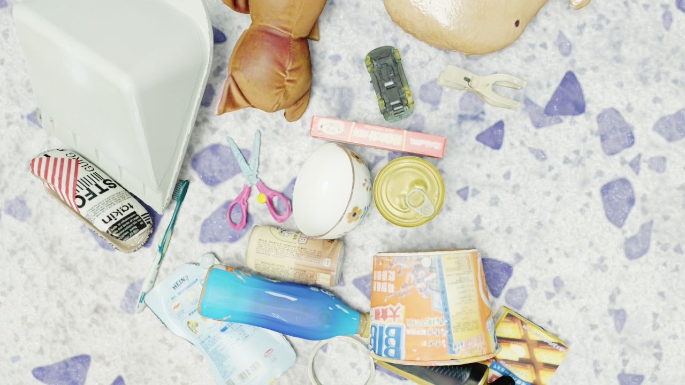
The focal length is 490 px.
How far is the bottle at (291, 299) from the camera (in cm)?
59.9
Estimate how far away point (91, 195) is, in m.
0.592
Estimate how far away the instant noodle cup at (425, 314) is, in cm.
55.6
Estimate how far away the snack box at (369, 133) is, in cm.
58.1
